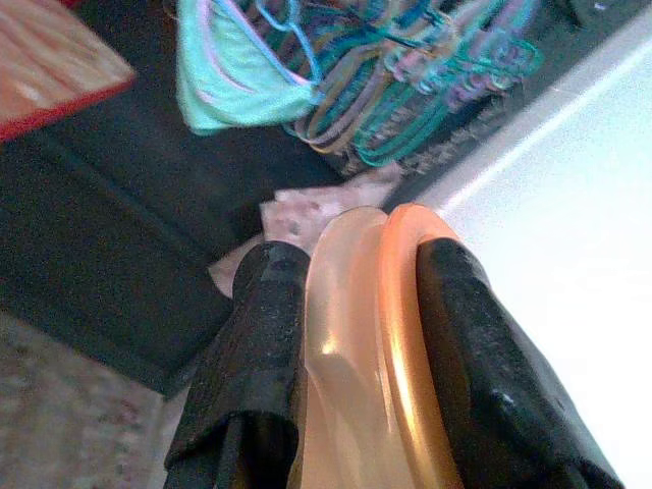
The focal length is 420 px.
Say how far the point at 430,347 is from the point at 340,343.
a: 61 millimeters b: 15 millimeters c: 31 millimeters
b: 15 millimeters
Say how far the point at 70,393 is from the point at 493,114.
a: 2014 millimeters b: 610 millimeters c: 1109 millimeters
c: 1109 millimeters
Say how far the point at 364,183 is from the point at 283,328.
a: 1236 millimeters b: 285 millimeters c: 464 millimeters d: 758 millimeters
d: 758 millimeters
